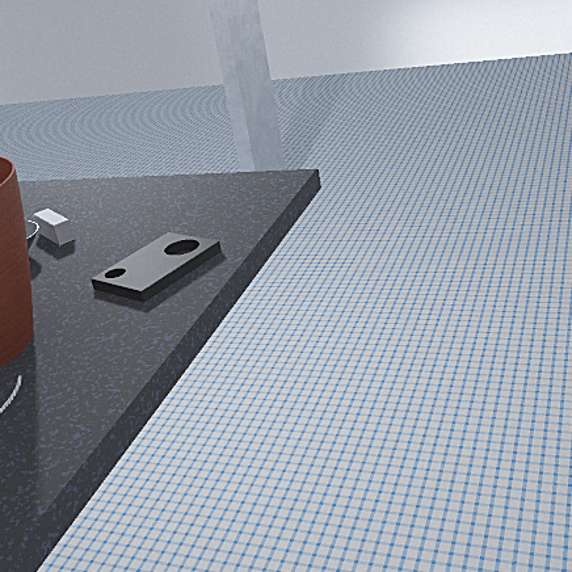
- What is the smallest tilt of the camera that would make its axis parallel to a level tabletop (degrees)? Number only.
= 27
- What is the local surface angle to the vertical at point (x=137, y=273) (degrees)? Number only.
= 90
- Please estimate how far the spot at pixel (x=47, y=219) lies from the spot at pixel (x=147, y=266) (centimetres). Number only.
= 21.0
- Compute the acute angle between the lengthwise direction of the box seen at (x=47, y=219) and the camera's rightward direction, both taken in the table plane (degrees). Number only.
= 52
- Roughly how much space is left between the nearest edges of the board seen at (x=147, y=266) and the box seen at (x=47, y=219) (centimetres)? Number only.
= 13.3
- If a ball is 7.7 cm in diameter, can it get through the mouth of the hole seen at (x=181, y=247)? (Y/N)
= N
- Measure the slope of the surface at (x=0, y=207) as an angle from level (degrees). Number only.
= 85
